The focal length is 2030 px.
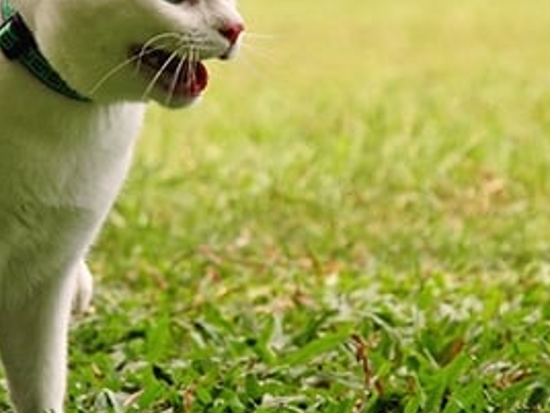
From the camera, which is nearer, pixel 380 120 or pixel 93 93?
pixel 93 93

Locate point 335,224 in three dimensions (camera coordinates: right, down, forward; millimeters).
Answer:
(176, 54, 5935)

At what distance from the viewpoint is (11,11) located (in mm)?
3132

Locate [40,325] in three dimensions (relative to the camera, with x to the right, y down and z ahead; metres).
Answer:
(-0.41, 0.21, 3.51)

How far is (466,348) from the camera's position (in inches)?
167

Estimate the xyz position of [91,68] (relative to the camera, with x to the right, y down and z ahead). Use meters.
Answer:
(-0.28, -0.21, 3.04)

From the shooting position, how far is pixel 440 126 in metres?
7.98

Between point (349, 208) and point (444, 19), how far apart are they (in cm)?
1031

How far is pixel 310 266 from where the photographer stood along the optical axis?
5380 mm

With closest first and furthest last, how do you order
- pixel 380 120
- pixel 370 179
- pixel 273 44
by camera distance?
pixel 370 179 < pixel 380 120 < pixel 273 44

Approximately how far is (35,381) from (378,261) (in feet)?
6.60

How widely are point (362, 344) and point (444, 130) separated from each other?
3674 mm

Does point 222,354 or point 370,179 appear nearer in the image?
point 222,354

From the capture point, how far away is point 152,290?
5143 mm

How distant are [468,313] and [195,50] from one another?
1.76 metres

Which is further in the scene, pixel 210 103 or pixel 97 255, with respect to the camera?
pixel 210 103

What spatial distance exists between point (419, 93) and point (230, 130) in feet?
5.80

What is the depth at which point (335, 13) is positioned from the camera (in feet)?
59.4

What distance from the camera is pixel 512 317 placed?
178 inches

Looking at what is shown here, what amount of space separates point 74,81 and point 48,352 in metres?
0.67

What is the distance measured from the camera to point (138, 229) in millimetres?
5864

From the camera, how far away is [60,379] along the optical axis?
361cm

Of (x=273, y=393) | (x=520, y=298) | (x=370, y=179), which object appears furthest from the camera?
(x=370, y=179)
